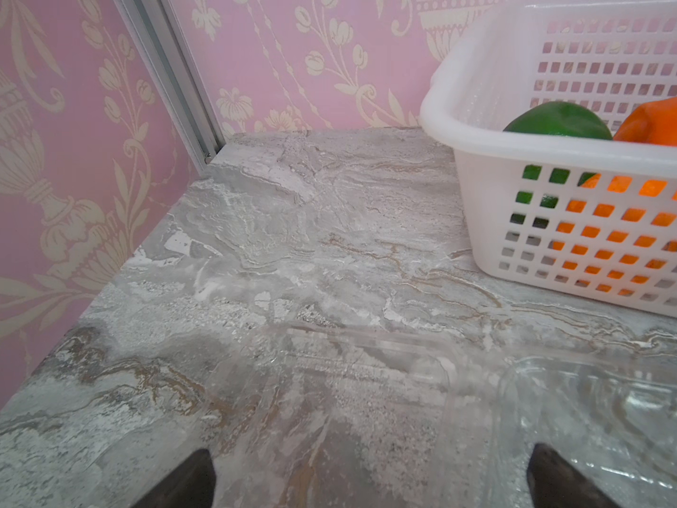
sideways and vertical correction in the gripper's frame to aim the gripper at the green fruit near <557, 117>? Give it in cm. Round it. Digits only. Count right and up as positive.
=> [11, 8]
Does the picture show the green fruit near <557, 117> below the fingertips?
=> no
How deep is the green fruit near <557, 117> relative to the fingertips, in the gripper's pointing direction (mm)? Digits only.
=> 156
